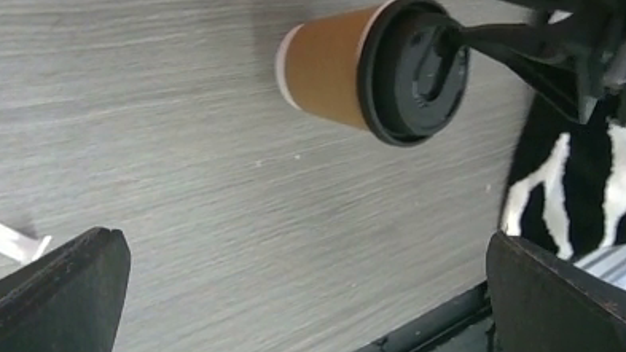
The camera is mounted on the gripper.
[request] I need the length of the cup @ <379, 70>. Report lengths in centimeters.
[reply] Approximately 12.1 cm.
[request] For a 10 cm opening, is the cup @ <379, 70> narrow enough? Answer yes or no.
[reply] Yes.
[request] Which is farther from the spot the photo was taken from, the zebra-striped cushion or the cup @ <379, 70>?
[reply] The zebra-striped cushion is deeper.
